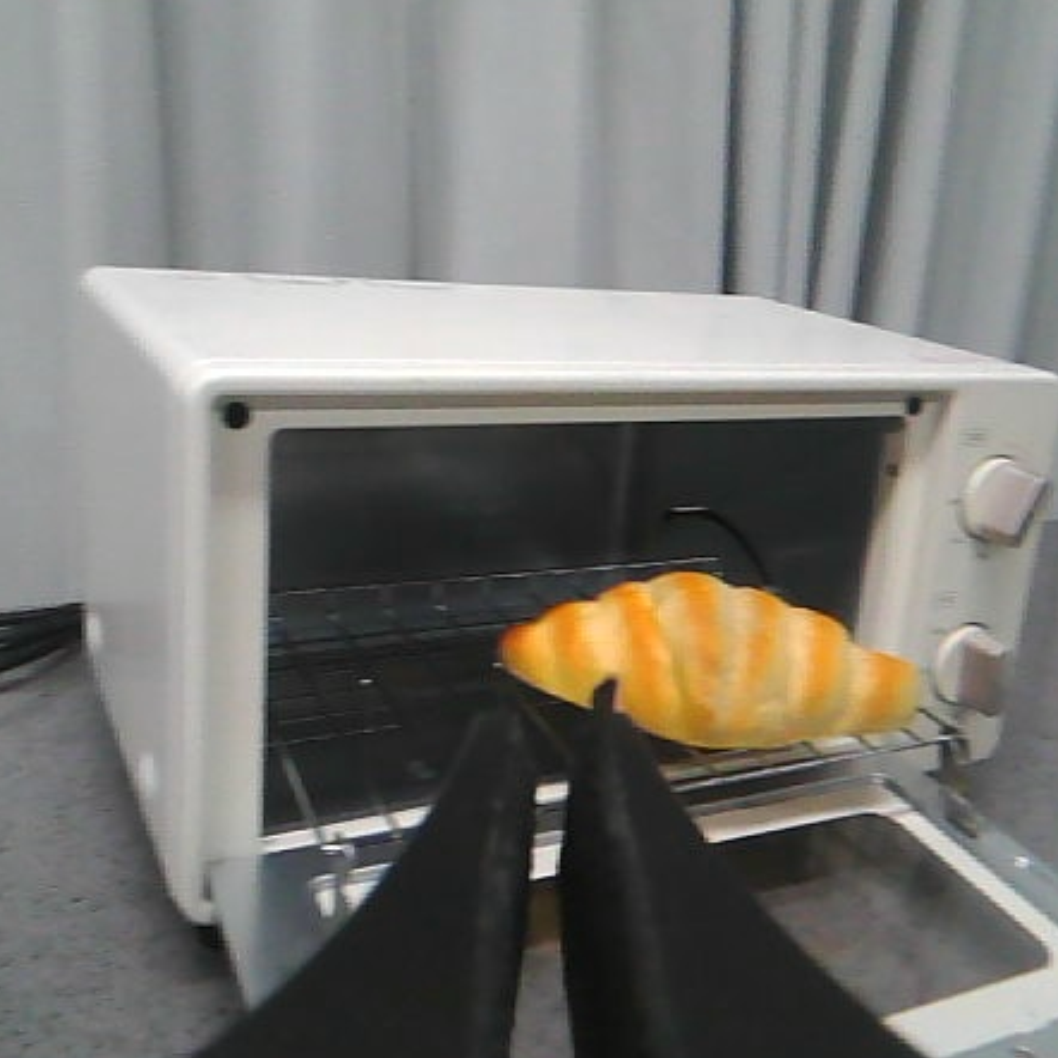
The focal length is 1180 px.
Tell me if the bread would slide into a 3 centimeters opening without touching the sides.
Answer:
no
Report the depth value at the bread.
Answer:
39.9 centimeters
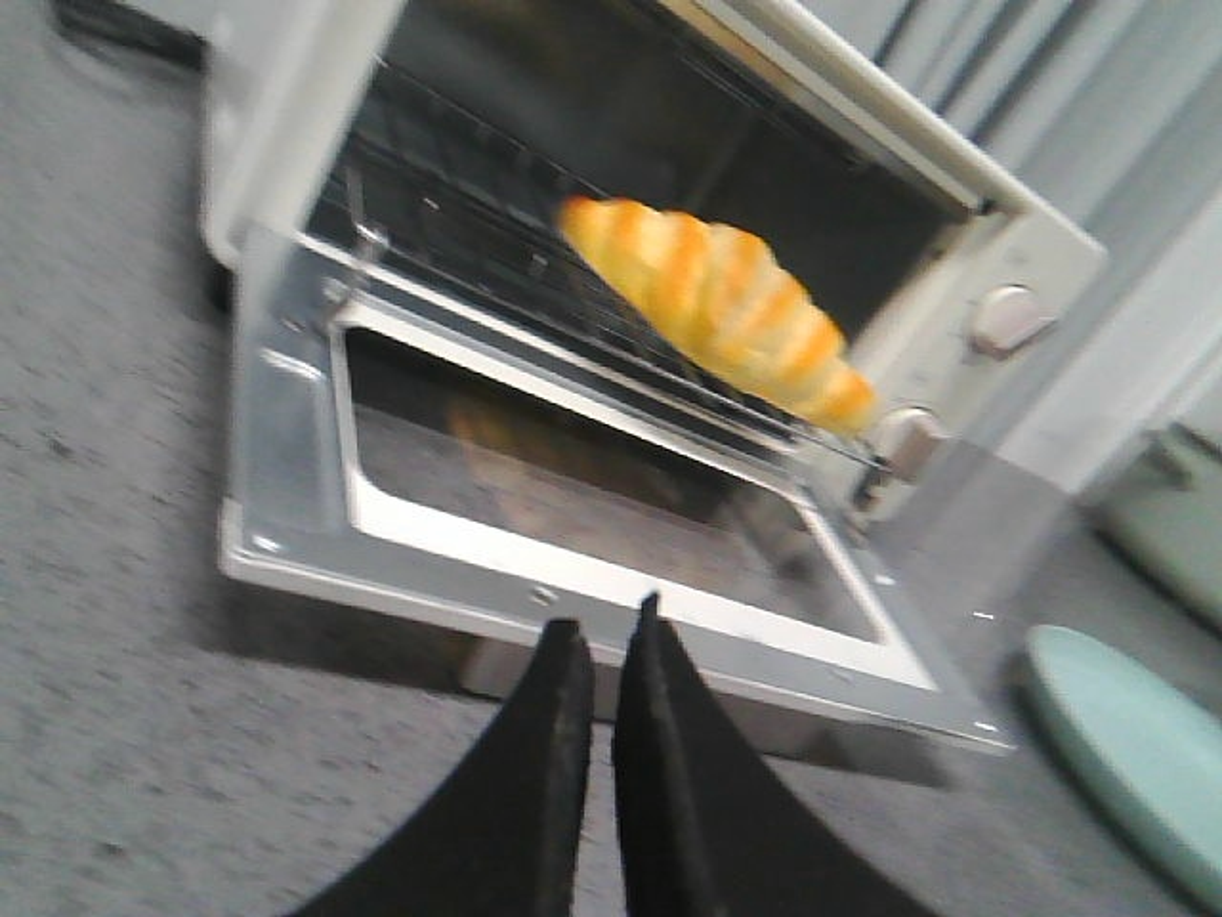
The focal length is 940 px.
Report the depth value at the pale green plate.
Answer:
50.7 centimeters
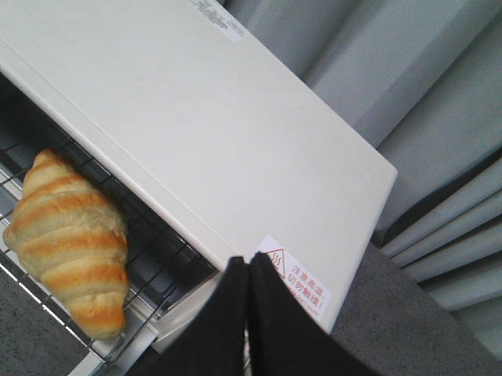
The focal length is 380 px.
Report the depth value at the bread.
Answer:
25.9 centimeters
